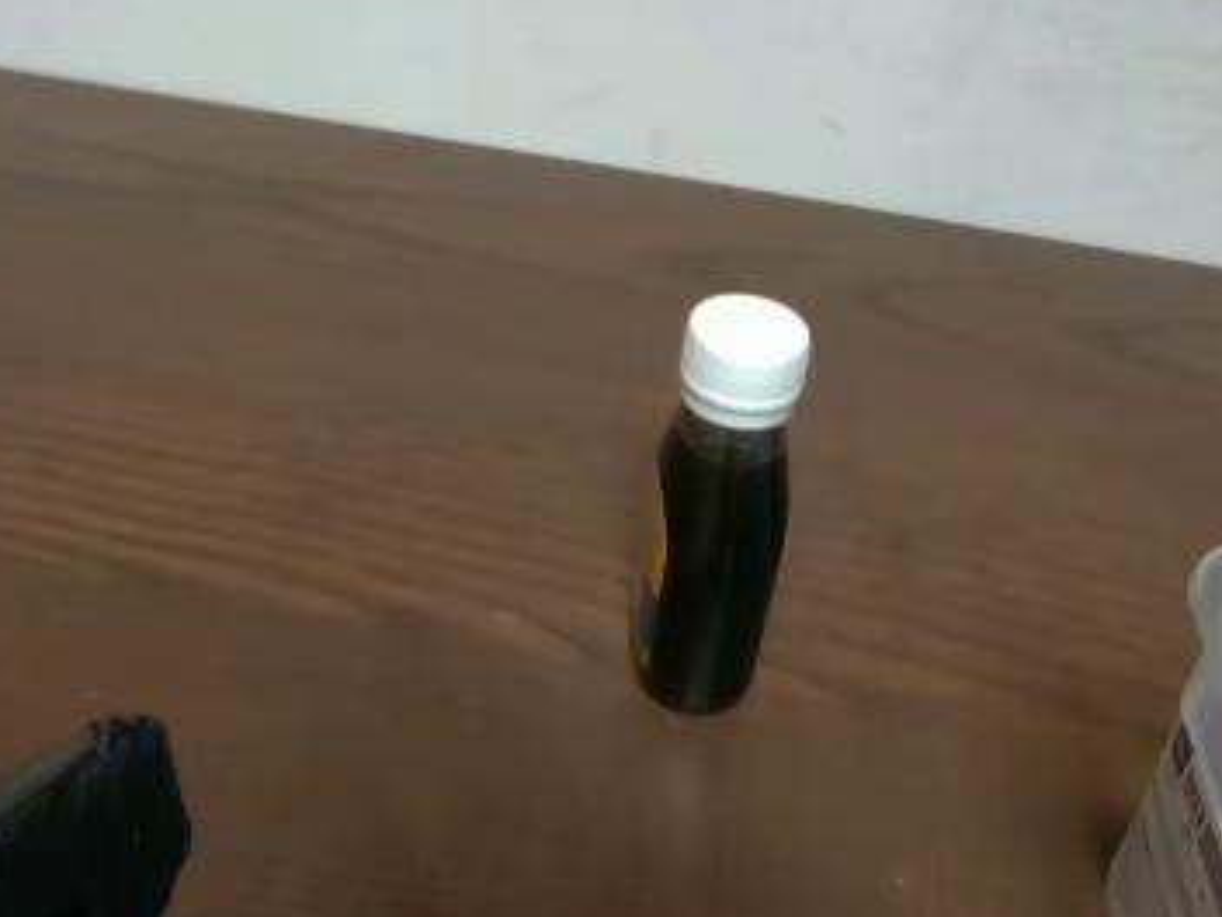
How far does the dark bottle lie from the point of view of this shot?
About 26.0 centimetres

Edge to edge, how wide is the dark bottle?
About 3.2 centimetres

